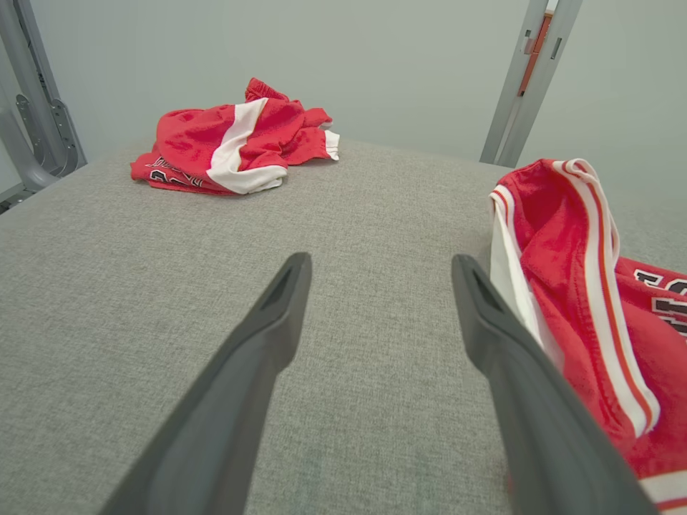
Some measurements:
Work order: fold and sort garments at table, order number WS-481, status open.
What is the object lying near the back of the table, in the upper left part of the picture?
It is a crumpled red and white piece of clothing.
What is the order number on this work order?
WS-481
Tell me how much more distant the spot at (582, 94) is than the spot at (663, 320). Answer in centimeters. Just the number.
42.1
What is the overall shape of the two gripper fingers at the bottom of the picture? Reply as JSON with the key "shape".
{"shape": "long and tapered"}
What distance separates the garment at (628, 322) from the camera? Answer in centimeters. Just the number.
17.9
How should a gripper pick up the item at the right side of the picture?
Pinch a raised fold of the fabric gently and lift it slowly so that it doesn't snag or slip.
